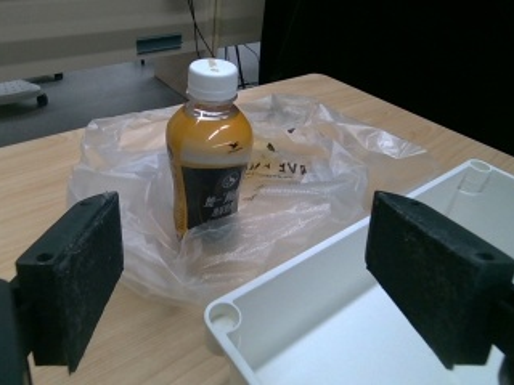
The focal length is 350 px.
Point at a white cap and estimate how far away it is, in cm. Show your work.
Position in the image: (212, 72)
Opposite edges: (188, 79), (236, 79)
Apparent size = 236 - 188 = 48 px
Physical size: about 2.8 cm
Distance from the camera = focal length * physical size / apparent size = 350 * 2.8 / 48 = 20.4 cm
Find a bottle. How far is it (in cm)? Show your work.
Position in the image: (209, 137)
Opposite edges: (167, 151), (252, 142)
Apparent size = sqrt((252 - 167)^2 + (151 - 142)^2) = 85 px
Physical size: about 5.5 cm
Distance from the camera = focal length * physical size / apparent size = 350 * 5.5 / 85 = 22.6 cm
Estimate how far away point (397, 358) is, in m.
0.245
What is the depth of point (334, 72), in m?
1.566
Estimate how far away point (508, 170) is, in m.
0.454
